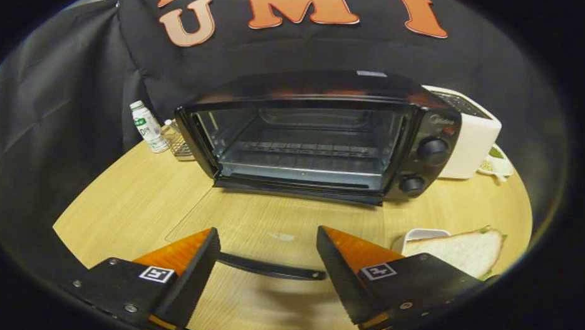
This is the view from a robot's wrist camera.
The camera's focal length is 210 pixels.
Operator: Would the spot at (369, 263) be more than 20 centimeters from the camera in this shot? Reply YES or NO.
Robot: NO
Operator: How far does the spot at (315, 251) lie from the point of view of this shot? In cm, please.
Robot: 26.2 centimeters
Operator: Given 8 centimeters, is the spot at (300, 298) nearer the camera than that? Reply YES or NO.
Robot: NO
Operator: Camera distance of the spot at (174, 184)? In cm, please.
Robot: 41.6 centimeters
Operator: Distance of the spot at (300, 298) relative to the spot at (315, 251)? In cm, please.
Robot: 8.0 centimeters
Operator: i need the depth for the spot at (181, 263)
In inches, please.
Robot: 3.4 inches
